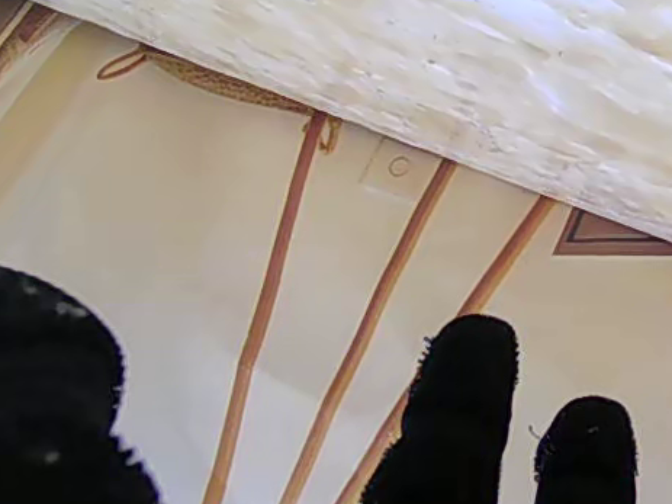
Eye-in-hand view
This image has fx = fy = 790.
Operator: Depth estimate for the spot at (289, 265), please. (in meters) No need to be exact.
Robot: 0.56 meters
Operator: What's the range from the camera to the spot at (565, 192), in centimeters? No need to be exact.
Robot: 45 centimeters
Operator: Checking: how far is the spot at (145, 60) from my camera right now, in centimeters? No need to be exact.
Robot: 64 centimeters
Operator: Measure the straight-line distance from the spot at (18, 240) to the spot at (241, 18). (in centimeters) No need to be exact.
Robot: 29 centimeters
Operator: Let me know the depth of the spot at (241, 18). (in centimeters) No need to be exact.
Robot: 41 centimeters
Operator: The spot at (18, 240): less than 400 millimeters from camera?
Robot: no
